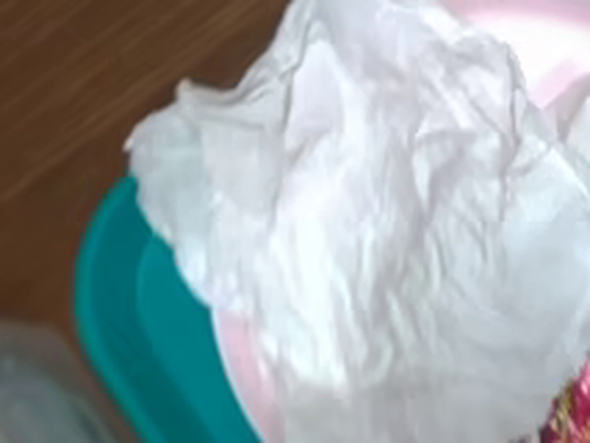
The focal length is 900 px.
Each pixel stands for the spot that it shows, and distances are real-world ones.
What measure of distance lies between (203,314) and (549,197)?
12.6cm

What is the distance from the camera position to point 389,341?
28.6cm

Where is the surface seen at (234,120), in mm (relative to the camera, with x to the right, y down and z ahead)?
(-17, -31, 294)

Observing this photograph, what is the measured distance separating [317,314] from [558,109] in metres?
0.104

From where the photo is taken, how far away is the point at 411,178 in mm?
294

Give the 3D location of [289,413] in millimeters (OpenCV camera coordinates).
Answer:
(-1, 59, 282)

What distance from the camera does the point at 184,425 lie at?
31.6 cm

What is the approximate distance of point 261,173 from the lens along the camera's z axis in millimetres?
300

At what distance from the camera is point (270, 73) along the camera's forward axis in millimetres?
295

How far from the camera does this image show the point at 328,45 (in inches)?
11.62

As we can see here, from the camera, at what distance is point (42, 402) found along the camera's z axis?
0.925ft

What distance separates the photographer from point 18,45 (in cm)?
36.2

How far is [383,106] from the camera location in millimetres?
299

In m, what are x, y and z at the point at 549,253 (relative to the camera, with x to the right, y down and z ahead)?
(0.077, 0.009, 0.265)

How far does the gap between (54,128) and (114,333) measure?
81 millimetres
